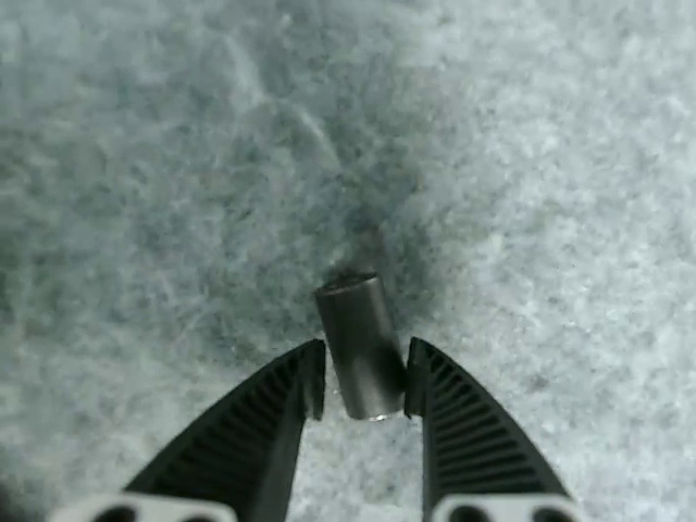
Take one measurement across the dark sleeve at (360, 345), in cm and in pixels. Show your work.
Physical span ≈ 1.5 cm
Opposite edges: (332, 354), (396, 336)
Span in the image = √((396 - 332)² + (354 - 336)²) = 66 px
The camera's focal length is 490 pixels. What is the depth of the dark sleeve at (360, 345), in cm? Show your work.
Depth = focal length × physical span / span in the image = 490 × 1.5 / 66 = 11.1 cm
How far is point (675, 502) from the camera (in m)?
0.153
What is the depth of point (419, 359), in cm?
11.3
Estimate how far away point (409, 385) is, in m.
0.111
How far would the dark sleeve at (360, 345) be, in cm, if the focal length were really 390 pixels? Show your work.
Depth = focal length × physical span / span in the image = 390 × 1.5 / 66 = 8.9 cm
